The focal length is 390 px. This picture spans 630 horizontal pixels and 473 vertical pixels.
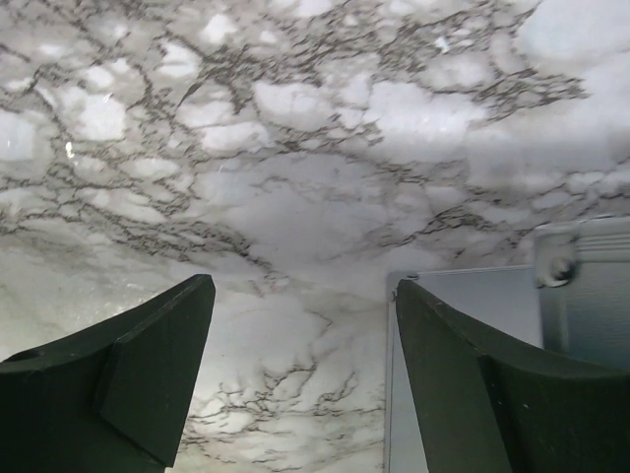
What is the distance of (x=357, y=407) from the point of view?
0.23 metres

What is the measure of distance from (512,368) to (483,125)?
0.18 meters

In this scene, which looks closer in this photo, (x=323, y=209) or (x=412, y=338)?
(x=412, y=338)

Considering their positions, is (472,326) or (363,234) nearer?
(472,326)

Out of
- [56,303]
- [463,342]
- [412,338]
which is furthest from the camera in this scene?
[56,303]

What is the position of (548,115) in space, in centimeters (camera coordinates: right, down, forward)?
(13.0, -7.0, 21.4)

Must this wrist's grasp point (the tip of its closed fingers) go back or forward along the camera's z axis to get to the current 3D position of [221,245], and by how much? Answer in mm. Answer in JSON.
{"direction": "forward", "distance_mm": 51}

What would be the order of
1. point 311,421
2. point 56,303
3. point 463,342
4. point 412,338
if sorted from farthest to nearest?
point 311,421, point 56,303, point 412,338, point 463,342

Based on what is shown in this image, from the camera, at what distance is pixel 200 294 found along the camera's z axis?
135 millimetres

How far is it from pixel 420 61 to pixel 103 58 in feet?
0.50

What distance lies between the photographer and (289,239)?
0.671 ft

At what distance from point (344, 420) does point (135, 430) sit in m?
0.17

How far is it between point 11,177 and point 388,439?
250 mm

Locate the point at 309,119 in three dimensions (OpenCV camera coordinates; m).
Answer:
(-0.004, -0.061, 0.194)

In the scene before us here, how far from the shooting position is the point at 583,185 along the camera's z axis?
22.6 centimetres

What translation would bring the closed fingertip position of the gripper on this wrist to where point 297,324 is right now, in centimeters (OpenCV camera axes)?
(-0.5, 2.8, 6.6)

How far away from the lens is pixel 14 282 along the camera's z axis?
0.19m

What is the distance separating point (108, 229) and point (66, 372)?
0.14 metres

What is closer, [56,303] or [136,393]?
[136,393]

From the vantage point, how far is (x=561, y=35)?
20.6cm

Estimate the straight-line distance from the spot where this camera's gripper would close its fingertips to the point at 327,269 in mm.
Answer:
63

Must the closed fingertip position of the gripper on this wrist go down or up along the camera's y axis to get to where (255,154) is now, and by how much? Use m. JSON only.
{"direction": "up", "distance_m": 0.062}

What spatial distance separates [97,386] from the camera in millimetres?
74

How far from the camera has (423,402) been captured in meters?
0.11

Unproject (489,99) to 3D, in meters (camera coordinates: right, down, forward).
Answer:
(0.093, -0.077, 0.207)

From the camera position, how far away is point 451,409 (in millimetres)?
88

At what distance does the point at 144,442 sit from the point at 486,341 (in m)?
0.09
